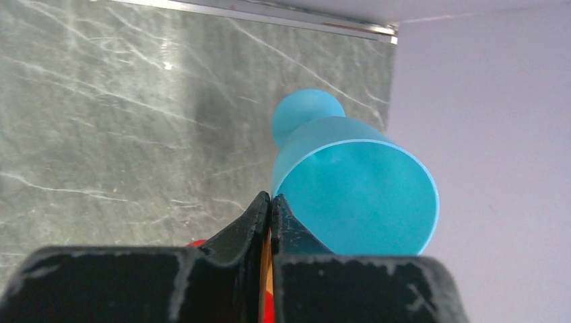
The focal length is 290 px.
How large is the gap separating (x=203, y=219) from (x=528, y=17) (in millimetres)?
547

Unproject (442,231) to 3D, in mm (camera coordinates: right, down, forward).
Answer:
(311, 134, 571)

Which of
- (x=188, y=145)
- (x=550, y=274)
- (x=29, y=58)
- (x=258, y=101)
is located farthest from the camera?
(x=550, y=274)

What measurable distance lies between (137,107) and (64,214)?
128mm

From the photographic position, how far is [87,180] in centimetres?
28.8

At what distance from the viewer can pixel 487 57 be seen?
46.6 centimetres

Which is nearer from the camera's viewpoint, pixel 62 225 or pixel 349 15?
pixel 62 225

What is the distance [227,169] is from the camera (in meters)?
0.39

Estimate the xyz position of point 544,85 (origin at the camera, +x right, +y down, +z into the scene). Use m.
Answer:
(0.379, -0.113, 0.419)

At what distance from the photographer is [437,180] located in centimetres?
56.2

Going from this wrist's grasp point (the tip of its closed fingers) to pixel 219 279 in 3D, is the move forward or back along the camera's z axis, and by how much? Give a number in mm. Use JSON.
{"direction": "back", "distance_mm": 105}

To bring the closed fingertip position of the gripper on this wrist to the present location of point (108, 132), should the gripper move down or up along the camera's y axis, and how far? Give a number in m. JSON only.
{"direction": "up", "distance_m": 0.049}

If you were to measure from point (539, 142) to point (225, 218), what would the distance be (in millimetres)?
481

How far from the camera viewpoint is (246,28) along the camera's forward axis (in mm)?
360

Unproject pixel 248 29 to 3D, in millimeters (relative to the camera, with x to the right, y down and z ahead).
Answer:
(-46, -167, 362)

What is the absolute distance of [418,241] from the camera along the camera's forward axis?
5.81 inches

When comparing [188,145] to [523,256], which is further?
[523,256]

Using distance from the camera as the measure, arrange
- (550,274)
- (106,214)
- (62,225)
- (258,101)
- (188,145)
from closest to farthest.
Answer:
(62,225) < (106,214) < (188,145) < (258,101) < (550,274)

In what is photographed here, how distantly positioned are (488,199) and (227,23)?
503 millimetres

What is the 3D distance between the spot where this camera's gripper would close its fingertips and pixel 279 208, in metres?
0.03

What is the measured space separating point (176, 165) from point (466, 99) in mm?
483

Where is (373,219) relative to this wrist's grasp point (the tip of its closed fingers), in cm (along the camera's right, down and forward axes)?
(5.9, 1.6, 2.3)

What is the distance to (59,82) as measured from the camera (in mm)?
257

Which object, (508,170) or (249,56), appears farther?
(508,170)

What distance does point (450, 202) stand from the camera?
548 millimetres

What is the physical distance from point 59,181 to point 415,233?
0.31 m

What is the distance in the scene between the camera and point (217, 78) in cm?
35.0
